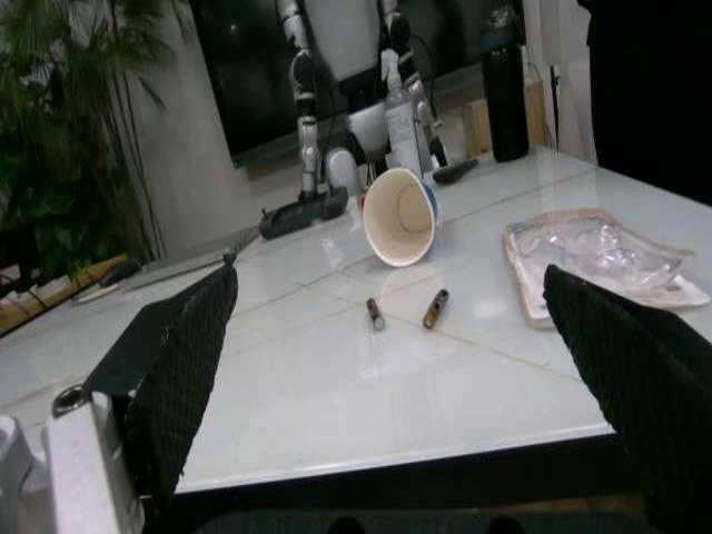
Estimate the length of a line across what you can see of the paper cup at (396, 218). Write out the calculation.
True size ≈ 8.5 cm
Endpoints: (365, 232), (430, 204)
Size in pixels = √((430 - 365)² + (232 - 204)²) = 71 px
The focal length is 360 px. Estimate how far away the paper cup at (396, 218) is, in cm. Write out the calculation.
Distance from the camera = focal length × true size / size in pixels = 360 × 8.5 / 71 = 43.1 cm
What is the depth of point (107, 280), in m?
1.015
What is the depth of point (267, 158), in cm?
256.6
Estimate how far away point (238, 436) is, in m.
0.279
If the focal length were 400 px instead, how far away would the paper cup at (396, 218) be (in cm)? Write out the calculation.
Distance from the camera = focal length × true size / size in pixels = 400 × 8.5 / 71 = 47.9 cm
